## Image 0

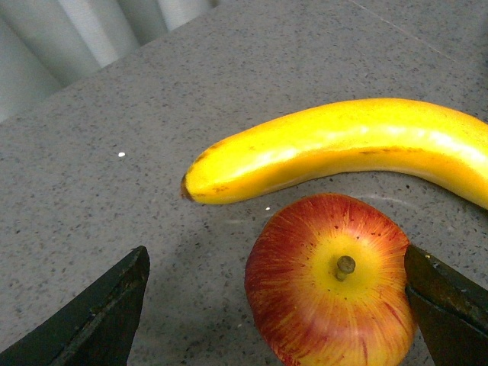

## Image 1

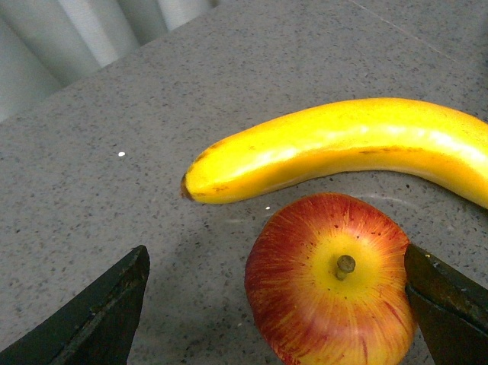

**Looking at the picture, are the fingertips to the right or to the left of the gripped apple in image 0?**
left

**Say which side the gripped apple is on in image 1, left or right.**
right

